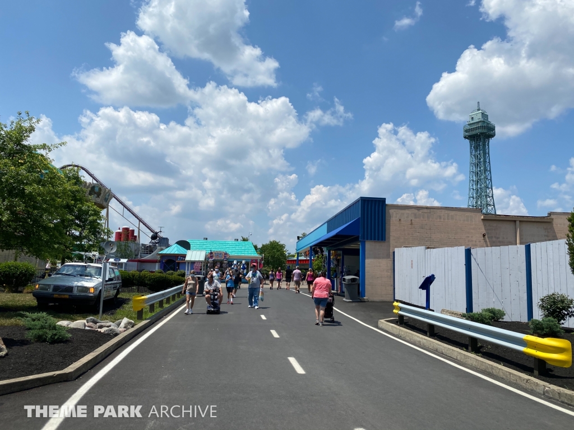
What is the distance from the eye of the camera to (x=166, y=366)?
7781mm

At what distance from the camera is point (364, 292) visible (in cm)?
2431

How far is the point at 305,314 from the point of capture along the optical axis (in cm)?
1753

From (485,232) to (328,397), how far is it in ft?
73.4

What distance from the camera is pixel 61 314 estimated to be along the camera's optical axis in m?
14.5

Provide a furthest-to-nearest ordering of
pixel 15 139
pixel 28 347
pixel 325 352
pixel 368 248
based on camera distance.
pixel 368 248
pixel 15 139
pixel 325 352
pixel 28 347

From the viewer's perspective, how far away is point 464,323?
9523 millimetres

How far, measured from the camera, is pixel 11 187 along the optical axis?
13391 millimetres

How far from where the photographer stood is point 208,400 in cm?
584

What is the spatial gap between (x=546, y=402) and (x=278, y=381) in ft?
12.5

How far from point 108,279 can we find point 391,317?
10.8 m

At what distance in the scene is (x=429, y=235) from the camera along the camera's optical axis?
25.2 metres

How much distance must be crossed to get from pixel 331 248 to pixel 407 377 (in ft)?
94.6

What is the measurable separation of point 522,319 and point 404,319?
3.53 meters

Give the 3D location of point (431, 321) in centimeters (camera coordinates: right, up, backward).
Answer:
(360, -266, -1126)

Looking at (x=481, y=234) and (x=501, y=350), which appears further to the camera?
(x=481, y=234)

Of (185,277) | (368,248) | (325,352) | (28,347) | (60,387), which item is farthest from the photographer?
(185,277)

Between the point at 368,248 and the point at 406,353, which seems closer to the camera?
the point at 406,353

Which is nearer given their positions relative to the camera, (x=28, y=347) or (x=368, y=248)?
(x=28, y=347)

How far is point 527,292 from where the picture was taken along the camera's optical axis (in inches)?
512

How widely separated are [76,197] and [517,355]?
26.3m

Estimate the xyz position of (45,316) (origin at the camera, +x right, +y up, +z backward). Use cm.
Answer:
(-503, -212, -941)

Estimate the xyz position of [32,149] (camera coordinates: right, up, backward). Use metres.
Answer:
(-8.32, 2.14, -14.79)
